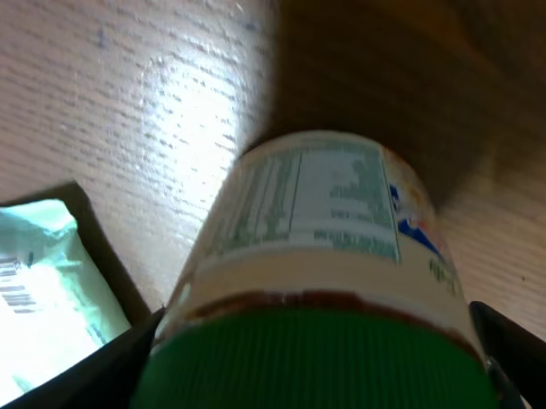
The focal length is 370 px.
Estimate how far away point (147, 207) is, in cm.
12.4
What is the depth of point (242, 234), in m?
0.07
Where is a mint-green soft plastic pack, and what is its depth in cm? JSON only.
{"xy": [39, 314], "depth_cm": 13.2}
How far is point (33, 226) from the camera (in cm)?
12.4
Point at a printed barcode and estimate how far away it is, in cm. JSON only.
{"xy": [1, 268], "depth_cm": 12.2}
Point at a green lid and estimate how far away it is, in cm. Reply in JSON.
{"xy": [266, 358], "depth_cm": 5.2}
